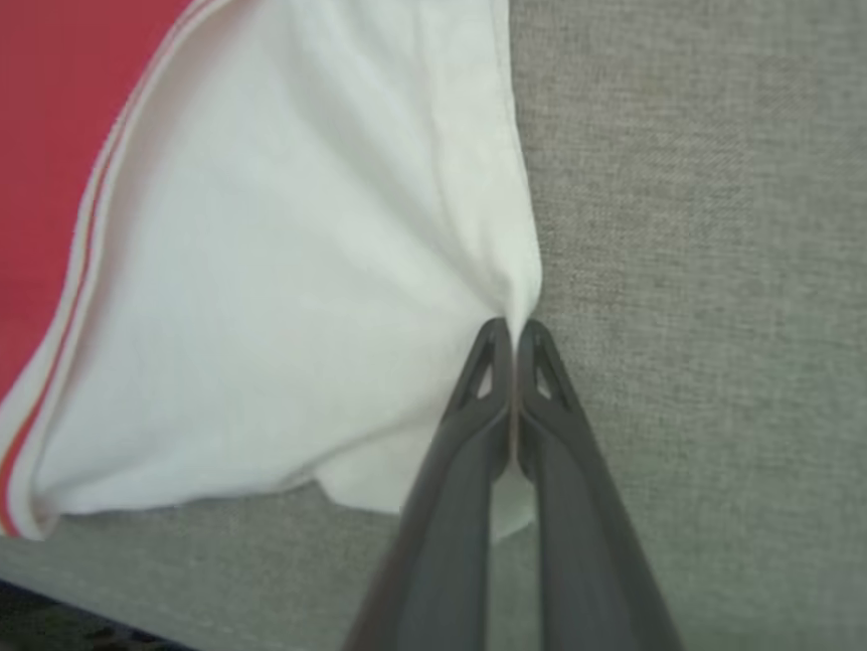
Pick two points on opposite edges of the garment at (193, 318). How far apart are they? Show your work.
Actual span ≈ 12.2 cm
Edge pixels: (171, 16), (207, 495)
Span in pixels = √((207 - 171)² + (495 - 16)²) = 480 px
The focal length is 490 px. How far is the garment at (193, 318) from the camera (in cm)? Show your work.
Distance = focal length · actual span / span in pixels = 490 · 12.2 / 480 = 12.5 cm
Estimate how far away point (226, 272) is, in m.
0.119
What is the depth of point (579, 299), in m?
0.110
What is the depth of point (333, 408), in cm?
11.2
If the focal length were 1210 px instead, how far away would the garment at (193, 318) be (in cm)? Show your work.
Distance = focal length · actual span / span in pixels = 1210 · 12.2 / 480 = 30.8 cm
